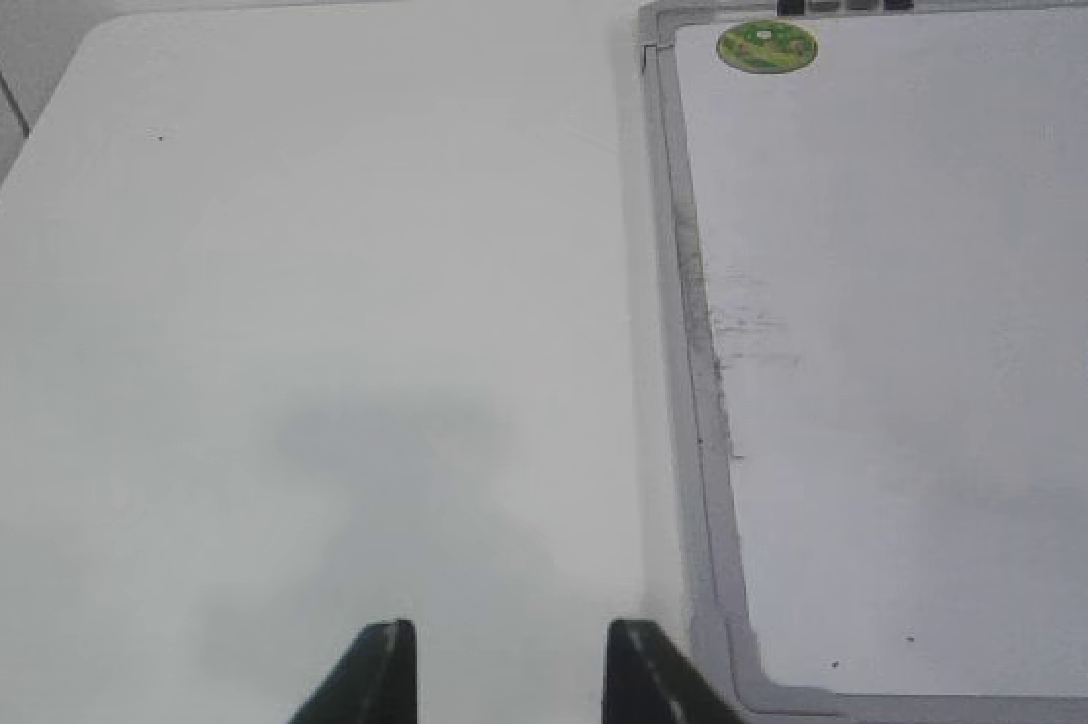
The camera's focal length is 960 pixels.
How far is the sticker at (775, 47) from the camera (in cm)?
53.3
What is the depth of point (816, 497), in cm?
36.3
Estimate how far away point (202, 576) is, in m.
0.370
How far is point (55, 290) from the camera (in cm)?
48.1
